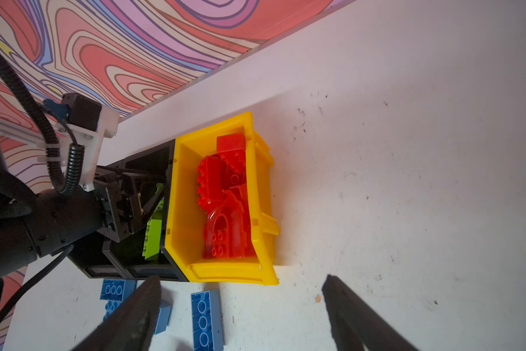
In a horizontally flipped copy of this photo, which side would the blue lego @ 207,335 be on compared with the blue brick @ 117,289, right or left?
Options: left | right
left
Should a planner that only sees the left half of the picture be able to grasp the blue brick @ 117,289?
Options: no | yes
yes
